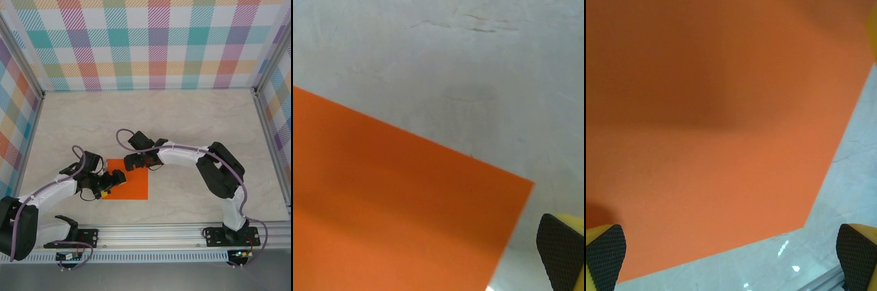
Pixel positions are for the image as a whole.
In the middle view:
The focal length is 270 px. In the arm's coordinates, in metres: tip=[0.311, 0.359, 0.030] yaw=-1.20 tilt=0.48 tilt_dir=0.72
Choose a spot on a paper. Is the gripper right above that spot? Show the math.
Paper: pixel (336, 201)
Spot straight below the gripper: (413, 212)
Offset right in the image ≈ -0.034 m
Offset up in the image ≈ 0.003 m
Image right, in the arm's axes = (cos(yaw), sin(yaw)) = (cos(-1.20), sin(-1.20)) = (0.362, -0.932)
Image up, in the arm's axes = (-sin(yaw), cos(yaw)) = (0.932, 0.362)
Move = offset right × image right + offset up × image up = -0.034 × (0.362, -0.932) + 0.003 × (0.932, 0.362) = (-0.010, 0.033) m
Goal = tip + move = (0.311, 0.359) + (-0.010, 0.033) = (0.301, 0.392) m
Distance to move = √((-0.010)² + 0.033²) = 0.034 m
Lined up (within 0.02 m)? 0.034 ≥ 0.02, so no
